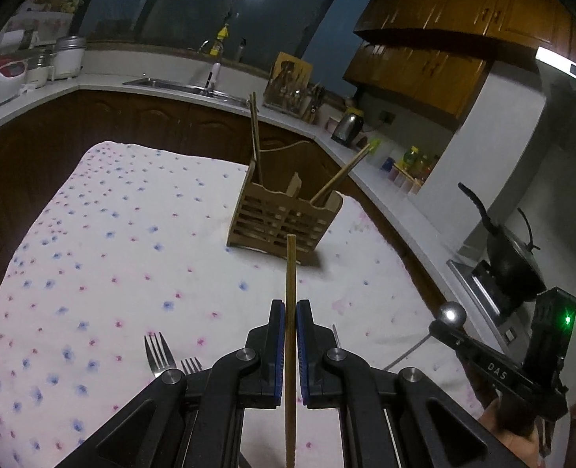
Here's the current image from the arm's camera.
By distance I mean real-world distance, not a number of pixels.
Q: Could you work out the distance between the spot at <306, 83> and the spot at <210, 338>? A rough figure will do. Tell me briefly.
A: approx 1750 millimeters
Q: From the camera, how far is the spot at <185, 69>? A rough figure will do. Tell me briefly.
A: Somewhere near 1304 millimeters.
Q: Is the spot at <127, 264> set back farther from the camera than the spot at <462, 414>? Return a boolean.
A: True
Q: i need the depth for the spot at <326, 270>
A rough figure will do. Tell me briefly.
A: Approximately 443 millimeters.
